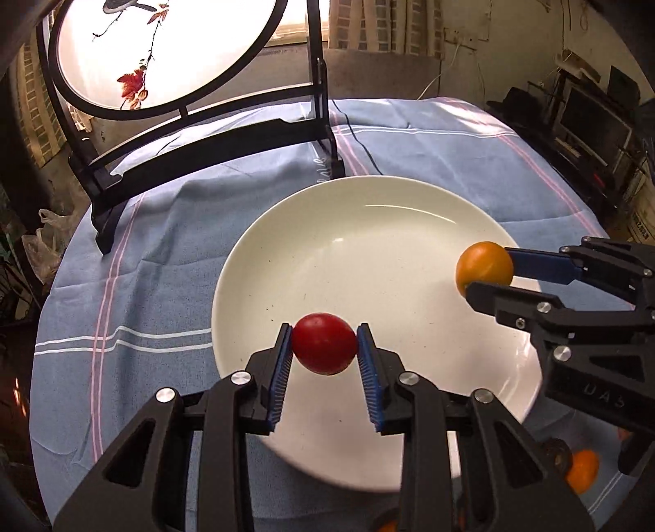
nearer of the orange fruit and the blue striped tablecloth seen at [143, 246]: orange fruit
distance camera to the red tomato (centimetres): 10.9
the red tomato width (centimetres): 3.2
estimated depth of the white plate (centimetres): 22.7
